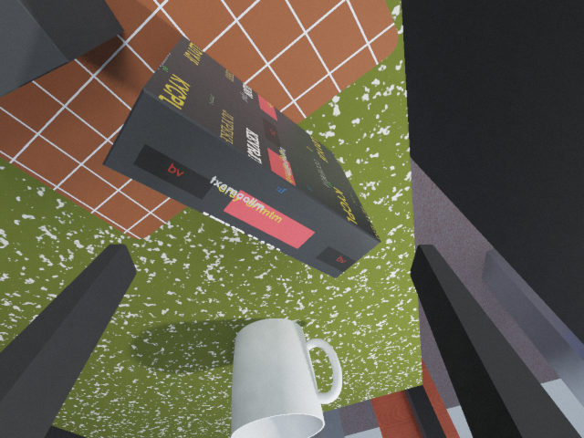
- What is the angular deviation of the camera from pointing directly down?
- 40 deg
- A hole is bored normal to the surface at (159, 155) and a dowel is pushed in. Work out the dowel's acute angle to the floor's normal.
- 0 deg
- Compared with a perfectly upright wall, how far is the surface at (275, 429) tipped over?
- 0 deg
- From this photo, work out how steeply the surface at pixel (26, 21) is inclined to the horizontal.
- 1 deg
